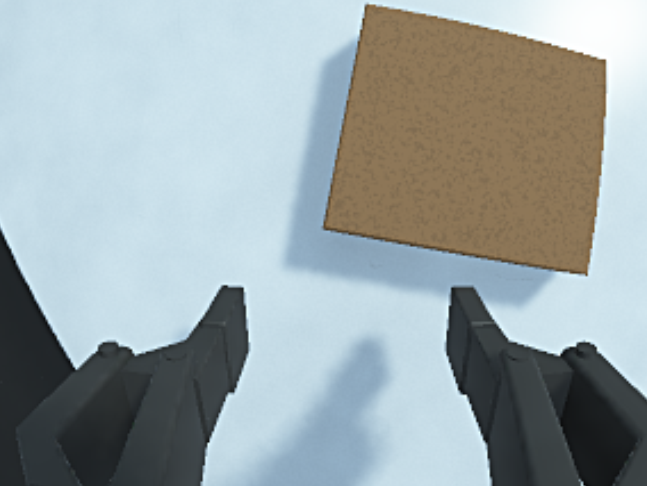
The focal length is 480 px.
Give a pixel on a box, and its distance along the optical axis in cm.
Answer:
(470, 142), 13.3 cm

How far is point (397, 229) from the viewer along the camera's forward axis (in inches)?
5.28

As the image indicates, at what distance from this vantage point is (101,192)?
163 mm

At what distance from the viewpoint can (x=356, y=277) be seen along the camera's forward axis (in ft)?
0.518

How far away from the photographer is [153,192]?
16.2 centimetres

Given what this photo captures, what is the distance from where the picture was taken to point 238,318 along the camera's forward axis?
0.384 ft

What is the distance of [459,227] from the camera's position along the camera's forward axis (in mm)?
133

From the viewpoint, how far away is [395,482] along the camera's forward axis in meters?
0.157
